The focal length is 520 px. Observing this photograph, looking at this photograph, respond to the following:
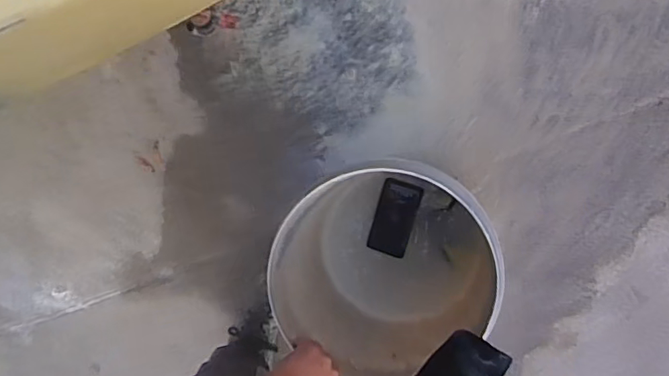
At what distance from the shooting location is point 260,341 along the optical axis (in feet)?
3.160

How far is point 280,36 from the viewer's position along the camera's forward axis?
103.1 centimetres

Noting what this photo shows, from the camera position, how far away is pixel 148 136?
1120 mm

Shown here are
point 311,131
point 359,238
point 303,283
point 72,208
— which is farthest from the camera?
point 72,208

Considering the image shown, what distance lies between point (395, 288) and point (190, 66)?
59.4cm

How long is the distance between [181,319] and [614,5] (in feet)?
3.482

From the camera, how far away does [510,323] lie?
0.953m

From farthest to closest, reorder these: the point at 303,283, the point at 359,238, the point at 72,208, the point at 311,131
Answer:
the point at 72,208, the point at 311,131, the point at 359,238, the point at 303,283

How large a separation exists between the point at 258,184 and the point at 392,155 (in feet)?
0.924

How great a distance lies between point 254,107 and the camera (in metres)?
1.064

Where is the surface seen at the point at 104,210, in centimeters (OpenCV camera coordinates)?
(-46.3, 4.7, 114.7)

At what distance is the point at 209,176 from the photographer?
1.112 meters

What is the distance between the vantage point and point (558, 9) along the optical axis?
90.1 cm

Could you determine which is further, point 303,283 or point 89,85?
point 89,85

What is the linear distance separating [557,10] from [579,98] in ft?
0.547

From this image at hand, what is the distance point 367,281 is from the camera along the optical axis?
3.000ft

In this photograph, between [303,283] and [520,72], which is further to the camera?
[520,72]

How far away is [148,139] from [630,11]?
0.965 meters

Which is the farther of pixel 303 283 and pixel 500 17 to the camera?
pixel 500 17

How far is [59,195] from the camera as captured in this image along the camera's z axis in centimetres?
116.5

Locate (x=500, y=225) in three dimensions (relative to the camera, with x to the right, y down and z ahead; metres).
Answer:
(0.320, 0.072, 0.950)

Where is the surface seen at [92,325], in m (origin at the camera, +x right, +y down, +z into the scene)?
(-0.500, 0.293, 1.179)

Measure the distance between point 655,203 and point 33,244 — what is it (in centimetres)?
124.8
